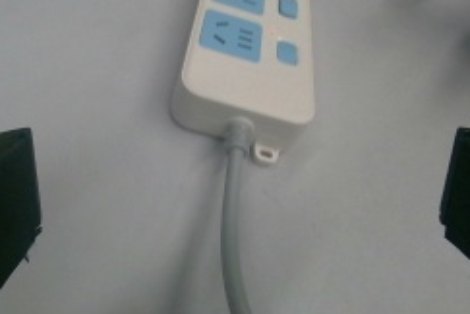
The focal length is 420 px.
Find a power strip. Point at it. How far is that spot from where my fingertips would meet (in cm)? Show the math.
Where the fingertips would meet: pixel (237, 142), depth ≈ 11.4 cm
Power strip: pixel (244, 80), depth ≈ 21.4 cm
Ahead = object depth − fingertip depth = 21.4 − 11.4 = 10.0 cm
Right of the fingertips ≈ 1.2 cm
Down from the fingertips ≈ -2.5 cm
Straight-line distance = √(ahead² + right² + down²) = √(10.0² + 1.2² + (-2.5)²) = 10.4 cm
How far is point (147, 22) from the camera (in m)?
0.269
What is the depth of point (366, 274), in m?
0.196
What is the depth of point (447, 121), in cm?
27.8
